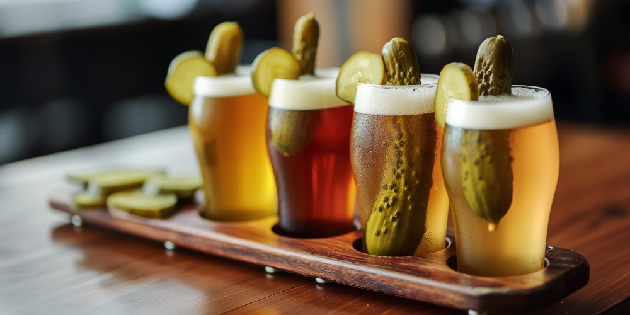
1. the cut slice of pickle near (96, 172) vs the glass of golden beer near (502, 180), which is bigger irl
the glass of golden beer
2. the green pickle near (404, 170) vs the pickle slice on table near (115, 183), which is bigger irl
the green pickle
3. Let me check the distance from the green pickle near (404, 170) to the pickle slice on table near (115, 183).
about 279 millimeters
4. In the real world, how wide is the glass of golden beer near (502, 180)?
about 61 millimeters
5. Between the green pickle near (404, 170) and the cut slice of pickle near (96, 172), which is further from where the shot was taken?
the cut slice of pickle
